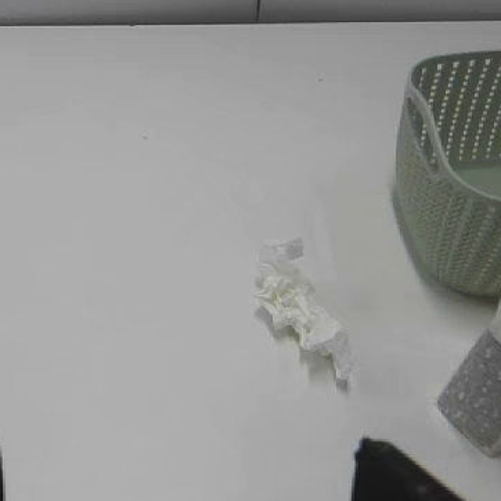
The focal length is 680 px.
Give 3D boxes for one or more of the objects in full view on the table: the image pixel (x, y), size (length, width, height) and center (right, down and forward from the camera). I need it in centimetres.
1. crumpled white tissue: [284, 292]; [9.0, 3.1, 4.3]; [2.8, 3.9, 41.6] cm

